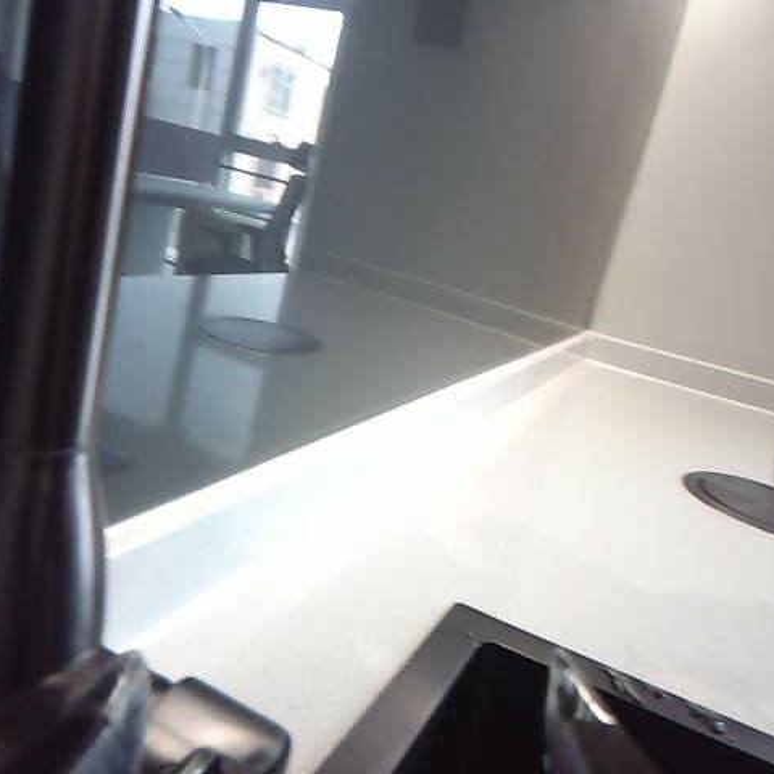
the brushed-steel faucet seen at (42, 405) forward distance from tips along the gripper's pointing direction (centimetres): 7.3
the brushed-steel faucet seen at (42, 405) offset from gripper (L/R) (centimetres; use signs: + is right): -7.4
